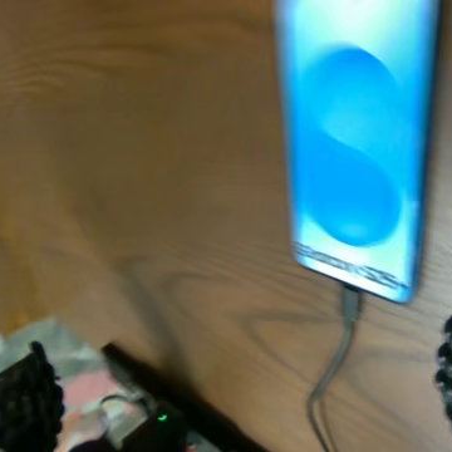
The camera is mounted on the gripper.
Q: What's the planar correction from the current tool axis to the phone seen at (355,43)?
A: right: 5.3 cm, up: 7.0 cm
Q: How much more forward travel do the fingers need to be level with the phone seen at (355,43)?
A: 12.3 cm
